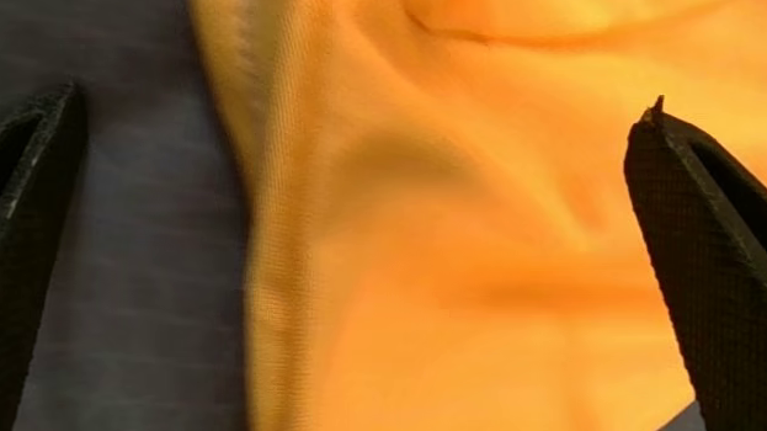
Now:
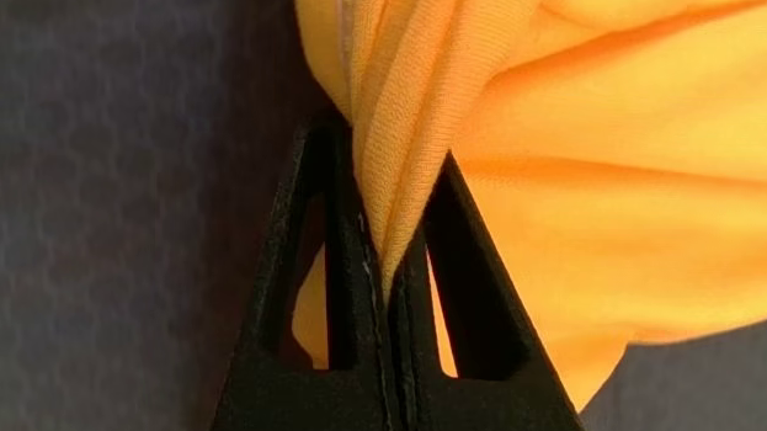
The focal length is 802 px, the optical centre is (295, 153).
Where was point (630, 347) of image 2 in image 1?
out of view
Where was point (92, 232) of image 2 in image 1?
out of view
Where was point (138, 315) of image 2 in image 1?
out of view
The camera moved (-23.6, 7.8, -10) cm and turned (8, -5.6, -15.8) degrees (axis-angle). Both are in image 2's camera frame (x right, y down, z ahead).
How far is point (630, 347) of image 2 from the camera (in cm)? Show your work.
In image 1: out of view, so can't triangulate
Estimated depth ≈ 19.0 cm
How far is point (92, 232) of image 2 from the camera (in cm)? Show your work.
In image 1: out of view, so can't triangulate
Estimated depth ≈ 13.5 cm
